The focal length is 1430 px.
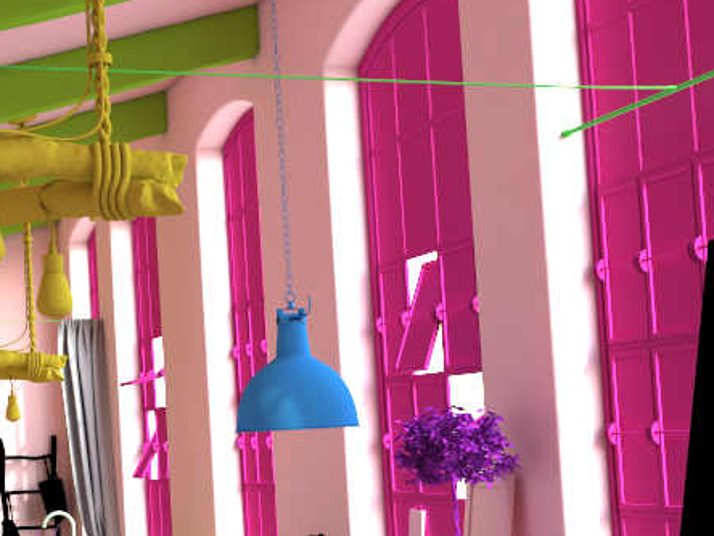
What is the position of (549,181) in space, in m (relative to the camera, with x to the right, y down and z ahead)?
(0.70, -0.31, 5.39)

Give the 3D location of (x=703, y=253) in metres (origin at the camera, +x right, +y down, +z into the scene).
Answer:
(1.12, -0.04, 4.83)

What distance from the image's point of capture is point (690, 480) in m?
4.31

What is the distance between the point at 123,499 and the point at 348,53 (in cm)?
556

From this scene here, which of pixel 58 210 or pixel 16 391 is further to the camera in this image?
pixel 16 391

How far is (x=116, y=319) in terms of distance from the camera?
1177 cm

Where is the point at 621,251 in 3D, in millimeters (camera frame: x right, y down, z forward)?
(940, -53, 5280)

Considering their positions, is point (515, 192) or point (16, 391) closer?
point (515, 192)

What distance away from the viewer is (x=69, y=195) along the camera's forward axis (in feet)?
12.4

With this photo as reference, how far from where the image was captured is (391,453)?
281 inches

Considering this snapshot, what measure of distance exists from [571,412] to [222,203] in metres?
4.62

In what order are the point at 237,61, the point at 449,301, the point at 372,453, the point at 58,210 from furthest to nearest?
the point at 237,61 > the point at 372,453 > the point at 449,301 > the point at 58,210

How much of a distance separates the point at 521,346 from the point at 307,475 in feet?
7.98

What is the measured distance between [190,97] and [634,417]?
16.7ft

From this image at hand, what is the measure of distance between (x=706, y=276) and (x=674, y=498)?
0.95 meters

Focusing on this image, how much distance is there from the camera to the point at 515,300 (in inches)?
218

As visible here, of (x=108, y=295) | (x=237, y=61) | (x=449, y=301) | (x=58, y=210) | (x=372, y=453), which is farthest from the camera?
(x=108, y=295)

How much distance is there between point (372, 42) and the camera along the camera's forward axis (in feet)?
23.8

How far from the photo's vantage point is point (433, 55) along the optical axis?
263 inches

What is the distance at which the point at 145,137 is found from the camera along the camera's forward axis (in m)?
10.1

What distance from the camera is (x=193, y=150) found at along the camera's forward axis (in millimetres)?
9492

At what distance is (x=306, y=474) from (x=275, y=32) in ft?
7.98

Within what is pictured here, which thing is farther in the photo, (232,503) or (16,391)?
(16,391)
